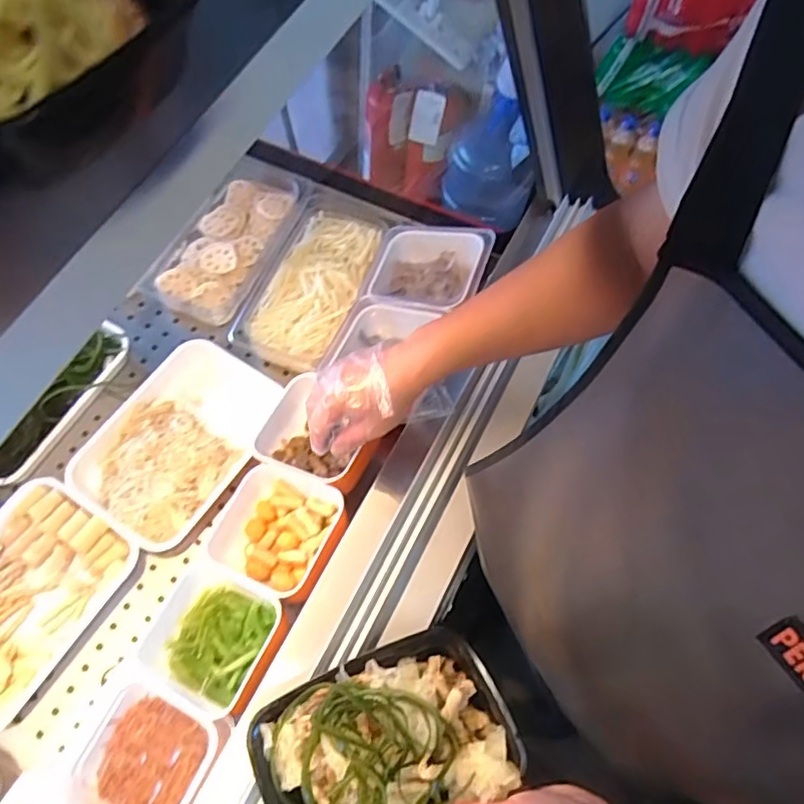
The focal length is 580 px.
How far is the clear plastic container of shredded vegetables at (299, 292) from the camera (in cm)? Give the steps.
Edge pixels: (359, 202), (265, 364)
Actual size ≈ 29.8 cm
Apparent size = sqrt((359 - 265)^2 + (364 - 202)^2) = 187 px
Distance from the camera = focal length * actual size / apparent size = 580 * 29.8 / 187 = 92.4 cm
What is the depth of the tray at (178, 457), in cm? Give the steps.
Edge pixels: (243, 361), (109, 521)
Actual size ≈ 30.2 cm
Apparent size = sqrt((243 - 109)^2 + (521 - 361)^2) = 209 px
Distance from the camera = focal length * actual size / apparent size = 580 * 30.2 / 209 = 83.8 cm
